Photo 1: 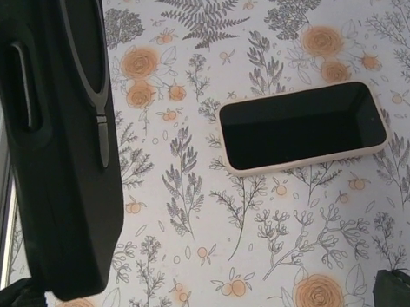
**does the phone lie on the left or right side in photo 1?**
Right.

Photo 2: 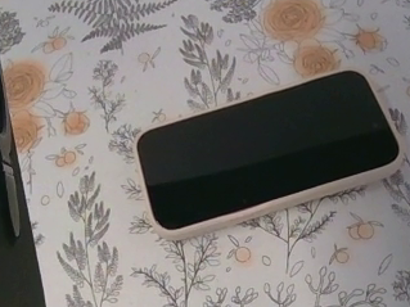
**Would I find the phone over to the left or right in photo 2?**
Right.

